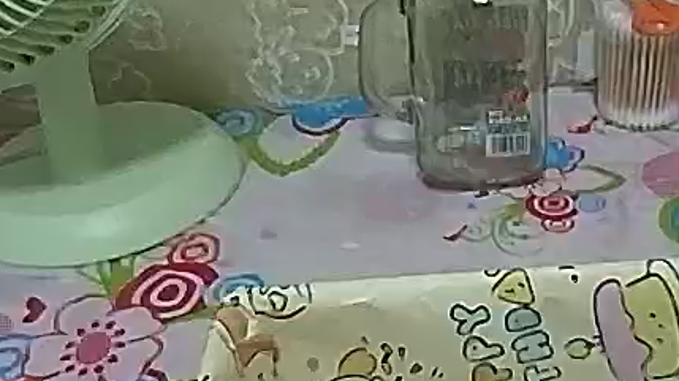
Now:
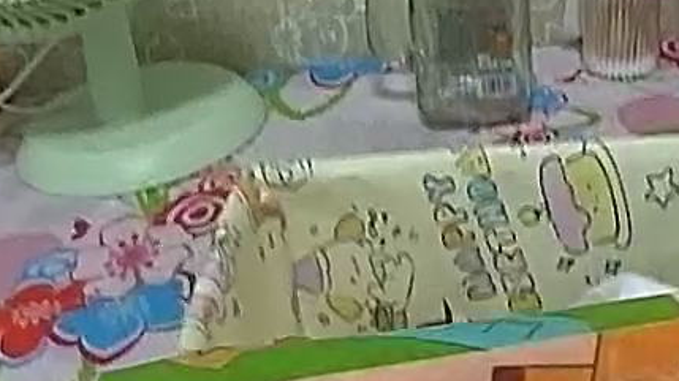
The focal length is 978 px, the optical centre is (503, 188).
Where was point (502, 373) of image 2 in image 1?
moved
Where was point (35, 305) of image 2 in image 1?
out of view
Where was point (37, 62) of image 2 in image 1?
out of view
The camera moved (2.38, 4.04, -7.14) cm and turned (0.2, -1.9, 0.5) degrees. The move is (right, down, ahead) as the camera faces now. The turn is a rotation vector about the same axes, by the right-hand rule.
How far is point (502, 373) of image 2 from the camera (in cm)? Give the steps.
In image 1: it moved, so can't triangulate
Depth ≈ 8.0 cm
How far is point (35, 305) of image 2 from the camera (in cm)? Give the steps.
In image 1: out of view, so can't triangulate
Depth ≈ 45.3 cm
